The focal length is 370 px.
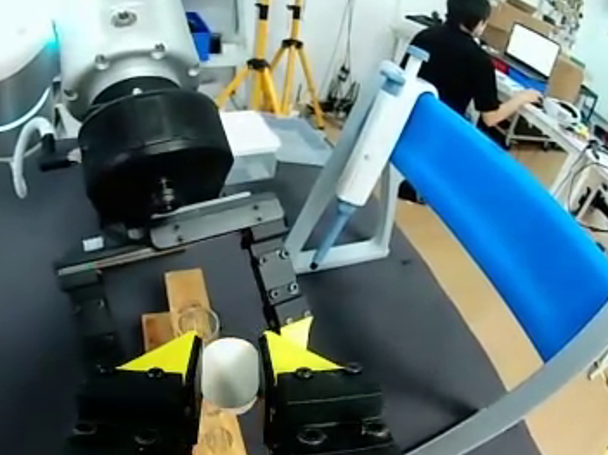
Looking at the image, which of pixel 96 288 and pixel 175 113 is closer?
pixel 175 113

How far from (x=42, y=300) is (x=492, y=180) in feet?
1.550

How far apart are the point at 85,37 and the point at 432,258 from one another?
1.713 metres

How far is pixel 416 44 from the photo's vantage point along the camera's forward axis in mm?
1543

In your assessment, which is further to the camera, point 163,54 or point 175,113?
point 163,54

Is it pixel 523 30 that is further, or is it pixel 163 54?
pixel 523 30

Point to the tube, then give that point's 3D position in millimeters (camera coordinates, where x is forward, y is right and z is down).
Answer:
(194, 320), at (296, -91, 81)

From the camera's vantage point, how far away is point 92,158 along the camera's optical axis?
133mm

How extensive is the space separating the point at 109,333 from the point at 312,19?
252.6 centimetres

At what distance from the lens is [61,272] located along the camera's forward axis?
16.2 cm

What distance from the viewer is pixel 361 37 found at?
8.058ft

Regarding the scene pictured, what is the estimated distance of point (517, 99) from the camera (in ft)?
4.801

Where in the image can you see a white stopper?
(229, 379)

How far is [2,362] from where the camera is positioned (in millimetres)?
278

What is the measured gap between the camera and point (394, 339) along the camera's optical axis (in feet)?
1.370

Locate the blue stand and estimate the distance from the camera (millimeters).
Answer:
(503,217), 217 millimeters

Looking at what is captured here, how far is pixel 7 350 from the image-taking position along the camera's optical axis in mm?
291

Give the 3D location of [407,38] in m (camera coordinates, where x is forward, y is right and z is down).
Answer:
(2.110, 0.733, -1.202)

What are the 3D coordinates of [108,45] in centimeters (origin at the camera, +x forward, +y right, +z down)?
(17.0, -11.0, -10.6)

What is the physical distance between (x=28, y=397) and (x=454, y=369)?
0.476 metres

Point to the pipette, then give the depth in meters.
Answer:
[373, 139], 0.291 meters
